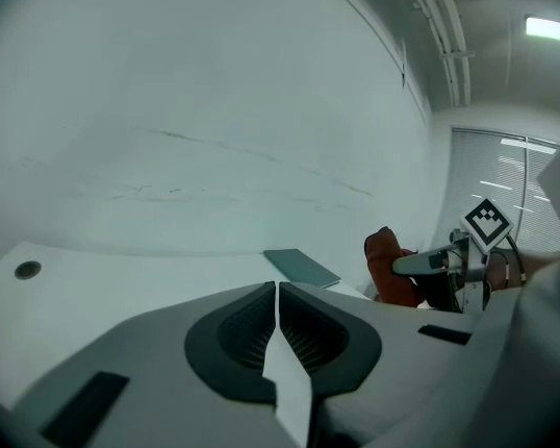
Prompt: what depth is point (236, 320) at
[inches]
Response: 2.6

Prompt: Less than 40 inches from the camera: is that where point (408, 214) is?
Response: No.

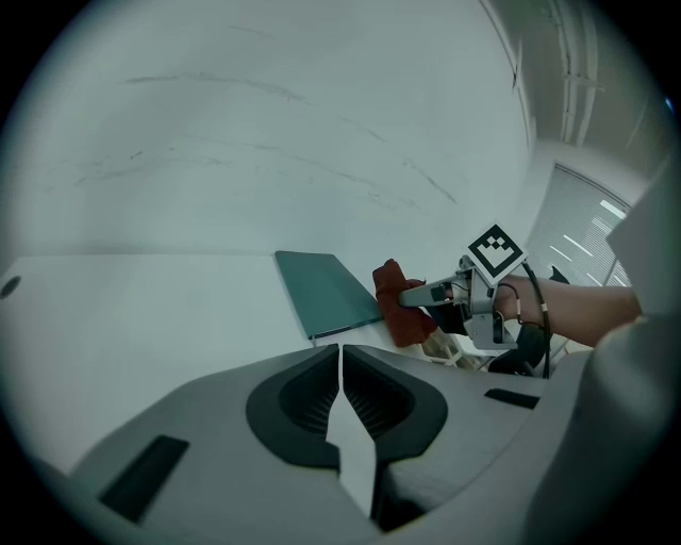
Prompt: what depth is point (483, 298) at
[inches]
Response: 6.2

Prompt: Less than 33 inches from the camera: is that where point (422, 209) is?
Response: Yes.

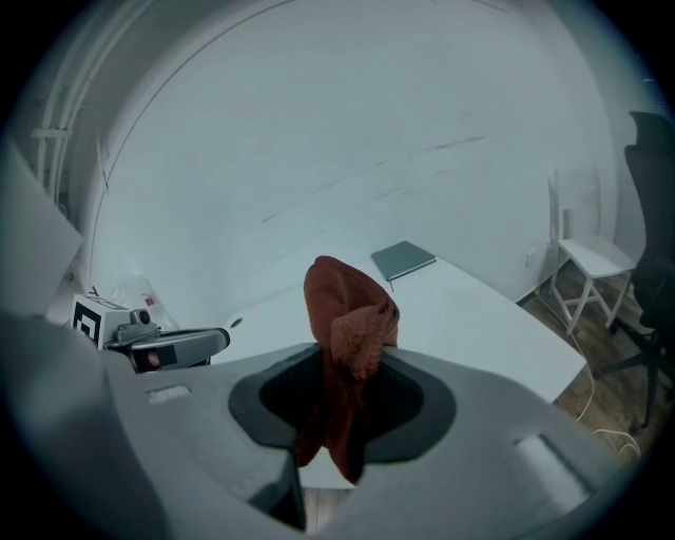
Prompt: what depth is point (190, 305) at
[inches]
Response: 30.6

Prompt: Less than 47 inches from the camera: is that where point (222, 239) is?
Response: Yes.

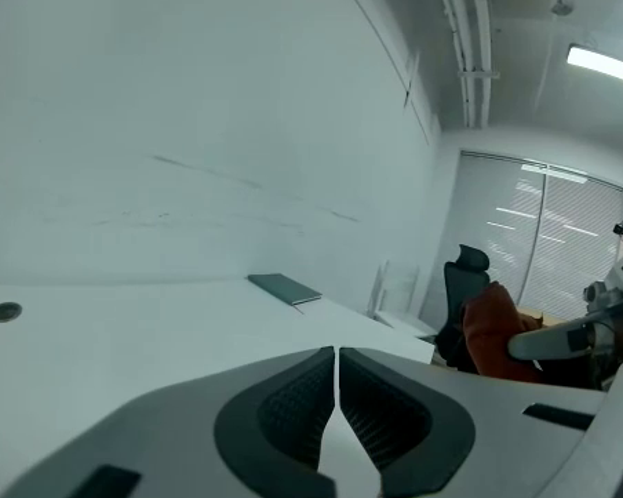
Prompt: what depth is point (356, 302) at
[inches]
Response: 59.1

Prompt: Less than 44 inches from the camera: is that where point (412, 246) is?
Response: No.

